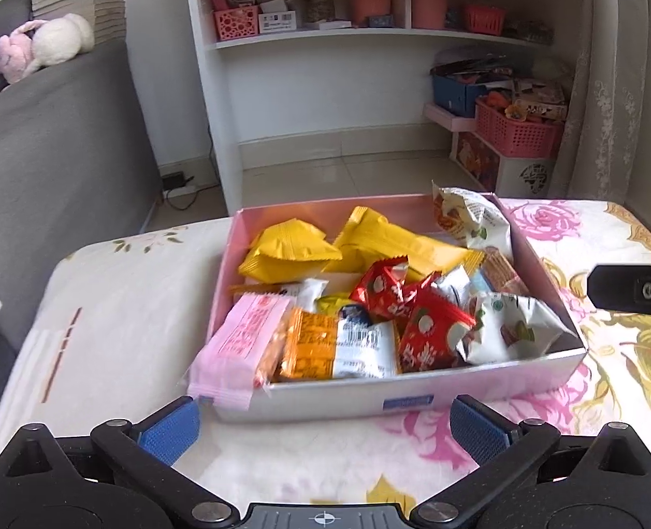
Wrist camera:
Prompt: Which object, the floral cloth seen at x=637, y=371 or the point at x=623, y=205, has more distance to the camera?
Response: the point at x=623, y=205

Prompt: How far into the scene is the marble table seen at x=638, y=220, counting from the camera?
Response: not visible

Prompt: Depth check: is the point at x=508, y=383 in front of the point at x=429, y=69 from the camera's point of view?
Response: yep

Prompt: What depth does the camera see the point at x=93, y=406 at?
Response: approx. 25.1 centimeters

